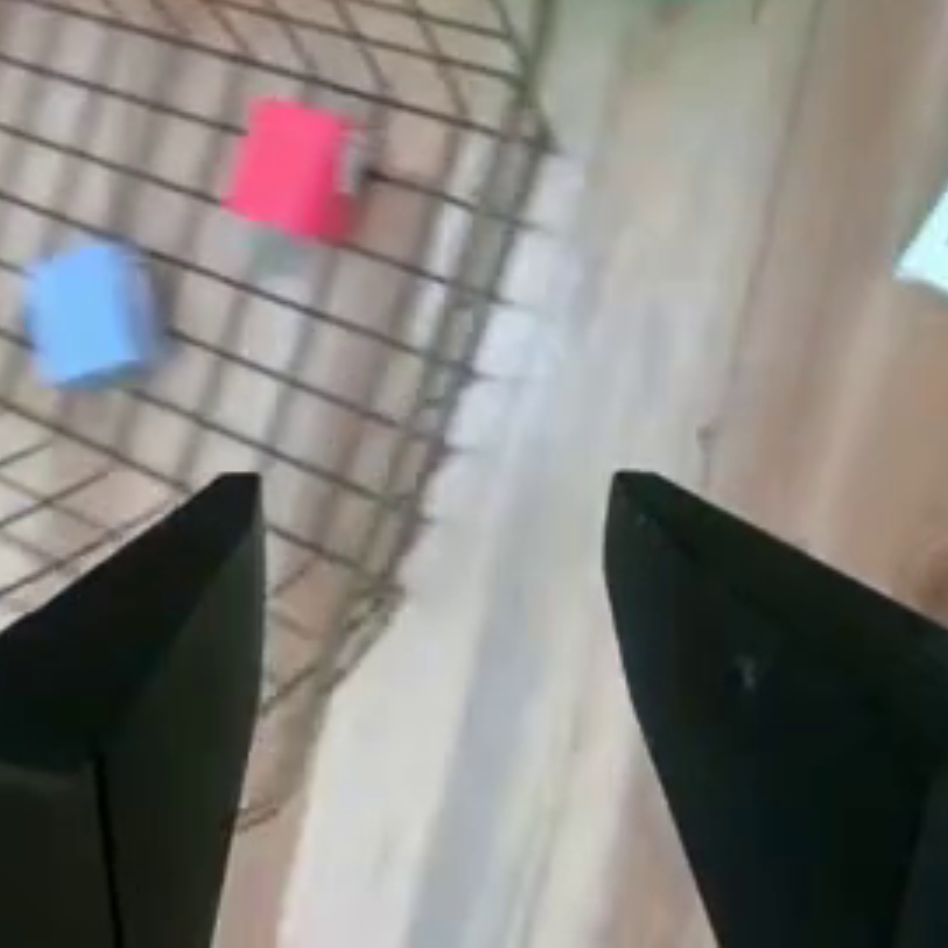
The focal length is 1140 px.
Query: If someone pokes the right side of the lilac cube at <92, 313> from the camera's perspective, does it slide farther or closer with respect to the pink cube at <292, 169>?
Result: farther
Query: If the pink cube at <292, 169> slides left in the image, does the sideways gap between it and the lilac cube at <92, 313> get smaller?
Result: yes
